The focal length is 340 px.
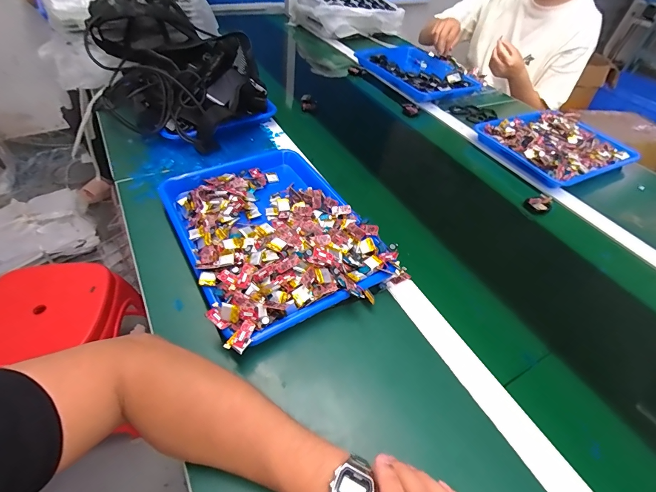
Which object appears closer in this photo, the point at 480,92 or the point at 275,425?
the point at 275,425

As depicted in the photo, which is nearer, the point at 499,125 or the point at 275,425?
the point at 275,425

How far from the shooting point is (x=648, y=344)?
901mm

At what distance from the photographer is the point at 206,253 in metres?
0.447

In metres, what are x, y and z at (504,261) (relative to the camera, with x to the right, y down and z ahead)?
(0.639, 0.058, 1.225)

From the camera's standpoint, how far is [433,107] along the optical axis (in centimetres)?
85.1

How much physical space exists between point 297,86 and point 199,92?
955mm

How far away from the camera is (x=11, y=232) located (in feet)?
3.561

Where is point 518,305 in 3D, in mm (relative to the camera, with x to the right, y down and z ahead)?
(683, 213, 1213)

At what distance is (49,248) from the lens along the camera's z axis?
1.104 metres

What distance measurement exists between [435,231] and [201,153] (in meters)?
0.982

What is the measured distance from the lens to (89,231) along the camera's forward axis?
1135 millimetres

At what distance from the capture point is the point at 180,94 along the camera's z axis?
610 millimetres

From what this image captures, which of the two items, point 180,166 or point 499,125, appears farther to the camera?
point 499,125

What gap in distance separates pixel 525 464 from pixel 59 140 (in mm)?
2310

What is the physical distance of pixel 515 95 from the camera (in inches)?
41.01

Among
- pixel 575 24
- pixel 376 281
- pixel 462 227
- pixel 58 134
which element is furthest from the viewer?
pixel 58 134

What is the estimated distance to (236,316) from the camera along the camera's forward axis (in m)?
0.379

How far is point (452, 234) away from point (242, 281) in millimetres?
1075

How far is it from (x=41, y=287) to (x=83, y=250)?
1.489 ft

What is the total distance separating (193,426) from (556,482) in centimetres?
35.4

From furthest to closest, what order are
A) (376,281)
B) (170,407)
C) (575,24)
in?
1. (575,24)
2. (376,281)
3. (170,407)

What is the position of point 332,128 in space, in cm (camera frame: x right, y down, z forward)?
(2.6, -62.4, 180.1)
